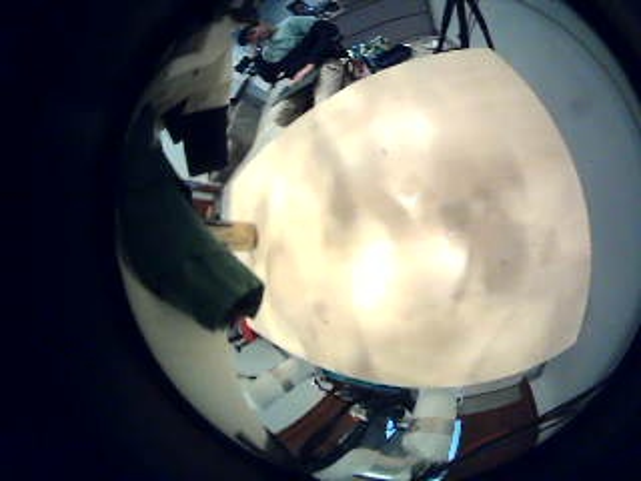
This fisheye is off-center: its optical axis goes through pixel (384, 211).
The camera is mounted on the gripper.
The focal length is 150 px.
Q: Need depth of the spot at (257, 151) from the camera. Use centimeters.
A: 175.9 cm
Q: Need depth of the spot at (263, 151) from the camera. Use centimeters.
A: 46.5 cm
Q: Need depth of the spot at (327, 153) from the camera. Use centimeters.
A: 32.7 cm
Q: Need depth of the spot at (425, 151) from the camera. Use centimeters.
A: 24.8 cm
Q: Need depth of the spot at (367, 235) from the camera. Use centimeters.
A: 26.9 cm
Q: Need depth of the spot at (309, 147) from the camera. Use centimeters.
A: 35.5 cm
